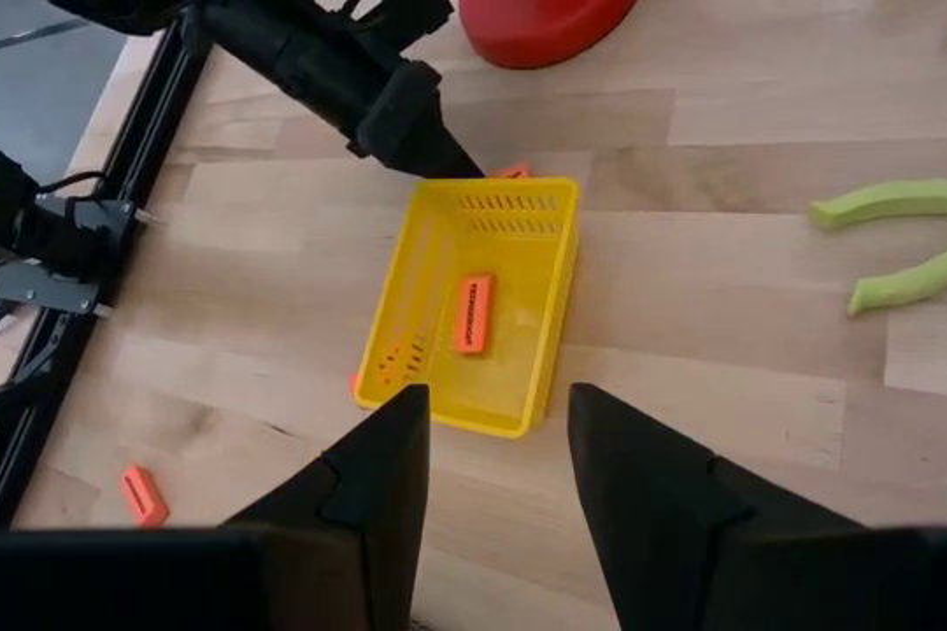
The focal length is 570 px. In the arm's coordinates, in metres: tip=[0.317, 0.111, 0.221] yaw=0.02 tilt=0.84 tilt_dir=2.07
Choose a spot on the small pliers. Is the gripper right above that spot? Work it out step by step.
Small pliers: pixel (928, 195)
Going straight down, the gripper lands at: (671, 484)
Error right in the image ≈ 0.142 m
Error up in the image ≈ 0.135 m
Image right, in the arm's axes = (cos(yaw), sin(yaw)) = (cos(0.02), sin(0.02)) = (1.000, 0.020)
Image up, in the arm's axes = (-sin(yaw), cos(yaw)) = (-0.020, 1.000)
Move = error right · image right + error up · image up = 0.142 · (1.000, 0.020) + 0.135 · (-0.020, 1.000) = (0.139, 0.138) m
New position = tip + move = (0.317, 0.111) + (0.139, 0.138) = (0.456, 0.249) m
Length of the move = √(0.139² + 0.138²) = 0.196 m
Lined up (within 0.02 m)? 0.196 ≥ 0.02, so no
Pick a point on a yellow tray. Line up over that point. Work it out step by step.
Yellow tray: pixel (486, 226)
Going straight down, the gripper lands at: (671, 484)
Error right in the image ≈ -0.098 m
Error up in the image ≈ 0.172 m
Image right, in the arm's axes = (cos(yaw), sin(yaw)) = (cos(0.02), sin(0.02)) = (1.000, 0.020)
Image up, in the arm's axes = (-sin(yaw), cos(yaw)) = (-0.020, 1.000)
Move = error right · image right + error up · image up = -0.098 · (1.000, 0.020) + 0.172 · (-0.020, 1.000) = (-0.101, 0.170) m
New position = tip + move = (0.317, 0.111) + (-0.101, 0.170) = (0.216, 0.281) m
Length of the move = √((-0.101)² + 0.170²) = 0.198 m
Lined up already (within 0.02 m)? 0.198 ≥ 0.02, so no
